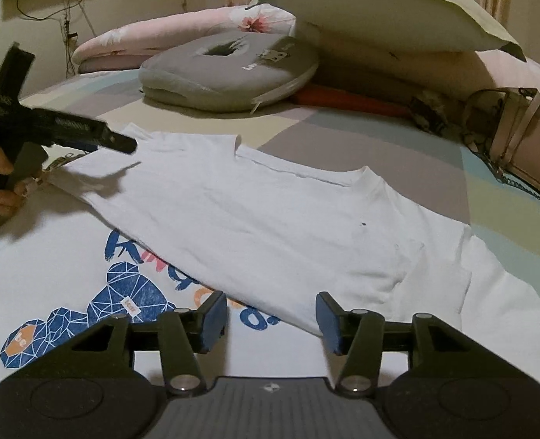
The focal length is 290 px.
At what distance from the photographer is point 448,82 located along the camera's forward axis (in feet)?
1.387

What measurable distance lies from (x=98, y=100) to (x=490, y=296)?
74.7cm

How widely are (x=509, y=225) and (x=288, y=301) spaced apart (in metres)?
0.258

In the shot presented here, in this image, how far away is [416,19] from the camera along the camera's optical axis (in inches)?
12.31

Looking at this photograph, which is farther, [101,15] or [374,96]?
[101,15]

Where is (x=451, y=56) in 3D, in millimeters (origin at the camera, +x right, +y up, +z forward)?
(328, 300, 387)

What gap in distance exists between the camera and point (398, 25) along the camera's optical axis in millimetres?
344

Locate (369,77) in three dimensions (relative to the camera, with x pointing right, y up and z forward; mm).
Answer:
(197, 286, 505)

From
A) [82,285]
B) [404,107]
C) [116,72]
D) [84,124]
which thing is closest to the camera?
[82,285]

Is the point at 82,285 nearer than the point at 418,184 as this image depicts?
Yes

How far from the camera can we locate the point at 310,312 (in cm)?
15.3

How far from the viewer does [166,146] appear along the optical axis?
0.312 metres

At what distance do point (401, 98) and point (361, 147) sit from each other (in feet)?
0.910

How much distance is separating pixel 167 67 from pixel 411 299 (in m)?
0.478

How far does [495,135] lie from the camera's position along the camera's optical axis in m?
0.340

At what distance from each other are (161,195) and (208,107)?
227 millimetres

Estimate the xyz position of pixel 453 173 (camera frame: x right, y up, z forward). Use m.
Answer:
(0.229, 0.060, 0.305)

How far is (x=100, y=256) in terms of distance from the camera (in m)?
0.183

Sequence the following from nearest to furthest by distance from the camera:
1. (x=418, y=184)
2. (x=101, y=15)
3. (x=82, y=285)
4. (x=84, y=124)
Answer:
(x=82, y=285) < (x=84, y=124) < (x=418, y=184) < (x=101, y=15)

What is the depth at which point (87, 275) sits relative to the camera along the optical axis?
16.7 centimetres

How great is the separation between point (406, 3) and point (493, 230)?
33.0 cm

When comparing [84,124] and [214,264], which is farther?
[84,124]

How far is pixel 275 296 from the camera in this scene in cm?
16.2
